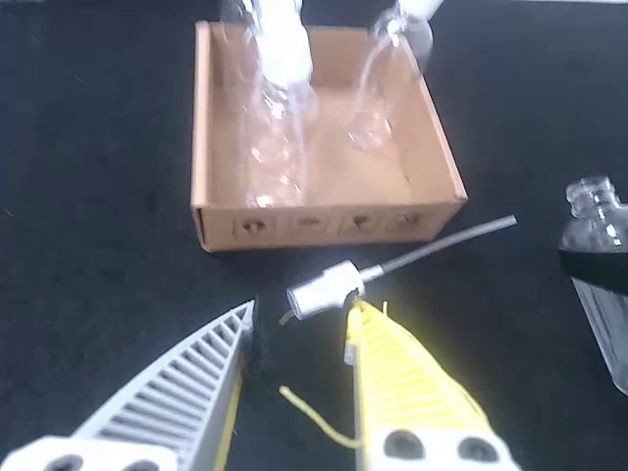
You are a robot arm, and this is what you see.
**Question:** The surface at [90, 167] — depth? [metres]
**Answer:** 0.305

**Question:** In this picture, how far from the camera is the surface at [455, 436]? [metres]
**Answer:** 0.076

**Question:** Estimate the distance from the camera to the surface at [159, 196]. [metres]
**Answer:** 0.300

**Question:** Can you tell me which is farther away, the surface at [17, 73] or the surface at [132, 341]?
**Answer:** surface at [17, 73]

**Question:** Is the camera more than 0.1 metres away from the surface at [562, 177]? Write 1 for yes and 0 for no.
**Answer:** 1

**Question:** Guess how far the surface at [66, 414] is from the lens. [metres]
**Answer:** 0.234

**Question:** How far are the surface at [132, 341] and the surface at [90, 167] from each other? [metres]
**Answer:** 0.127

